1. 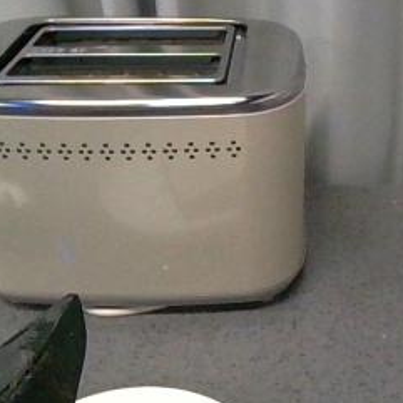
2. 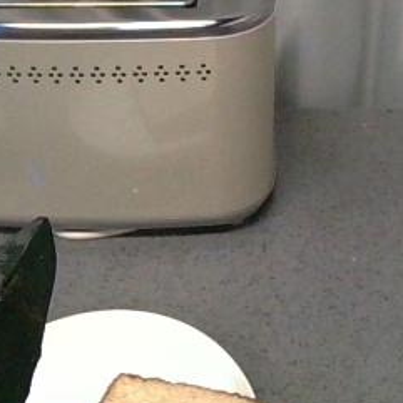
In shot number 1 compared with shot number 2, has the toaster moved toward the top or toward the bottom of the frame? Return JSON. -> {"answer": "toward the bottom"}
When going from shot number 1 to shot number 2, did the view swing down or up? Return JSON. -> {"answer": "down"}
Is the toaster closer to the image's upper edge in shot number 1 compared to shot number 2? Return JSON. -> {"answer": "no"}
